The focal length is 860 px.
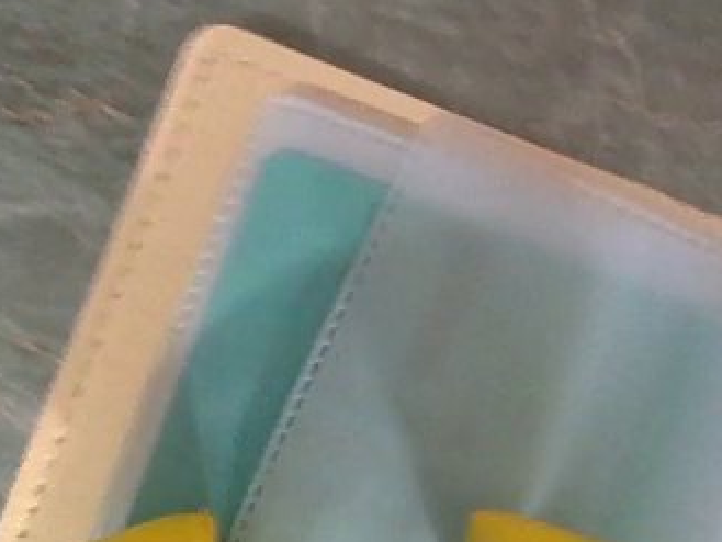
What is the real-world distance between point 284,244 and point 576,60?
0.041 metres

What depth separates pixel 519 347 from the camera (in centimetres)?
9.9

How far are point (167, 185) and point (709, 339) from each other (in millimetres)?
66

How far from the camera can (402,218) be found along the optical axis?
3.95 inches

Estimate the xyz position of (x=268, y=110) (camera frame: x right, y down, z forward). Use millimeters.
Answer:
(-11, -19, 103)

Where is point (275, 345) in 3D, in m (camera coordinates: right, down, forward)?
(-0.010, 0.009, 0.102)

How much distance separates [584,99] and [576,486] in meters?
0.045

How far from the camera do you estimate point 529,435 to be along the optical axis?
0.100m

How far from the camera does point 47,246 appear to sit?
0.350 feet

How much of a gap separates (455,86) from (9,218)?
0.191 ft

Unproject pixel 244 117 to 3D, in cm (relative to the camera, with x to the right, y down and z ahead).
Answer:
(-1.4, -1.9, 10.3)

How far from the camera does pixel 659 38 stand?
0.100 meters

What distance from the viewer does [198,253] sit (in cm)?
10.3

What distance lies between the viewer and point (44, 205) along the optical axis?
107 mm

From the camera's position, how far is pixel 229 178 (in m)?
0.103

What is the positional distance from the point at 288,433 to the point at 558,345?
33mm

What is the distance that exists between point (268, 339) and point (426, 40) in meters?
0.040

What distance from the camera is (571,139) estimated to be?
0.102m
